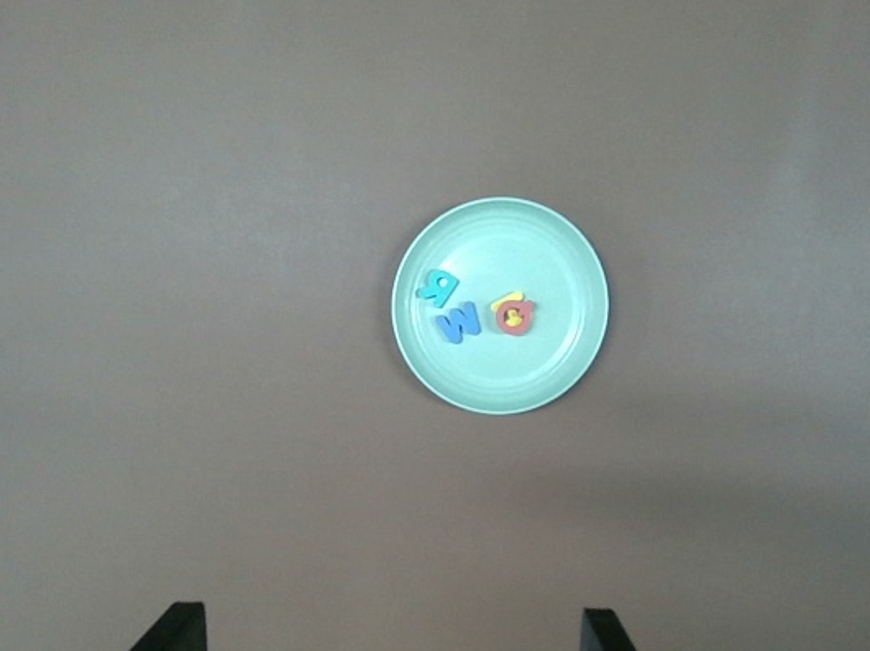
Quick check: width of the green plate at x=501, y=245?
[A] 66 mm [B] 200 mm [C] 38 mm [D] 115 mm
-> B
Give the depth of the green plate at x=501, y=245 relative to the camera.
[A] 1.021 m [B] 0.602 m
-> B
